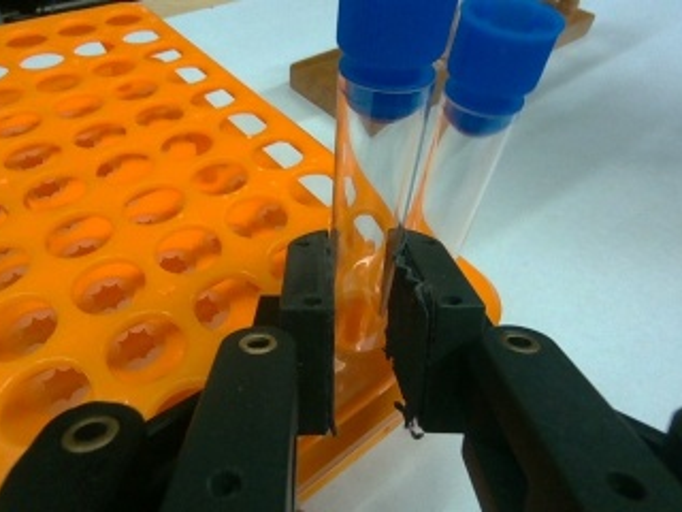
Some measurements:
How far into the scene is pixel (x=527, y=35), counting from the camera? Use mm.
~70 millimetres

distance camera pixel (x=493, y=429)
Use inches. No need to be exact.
~3 inches

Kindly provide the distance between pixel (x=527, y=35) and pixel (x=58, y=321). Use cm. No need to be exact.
~11 centimetres

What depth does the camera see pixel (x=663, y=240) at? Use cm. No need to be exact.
~22 centimetres

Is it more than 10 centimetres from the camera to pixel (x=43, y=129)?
yep

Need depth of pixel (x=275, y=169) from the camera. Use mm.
~152 millimetres

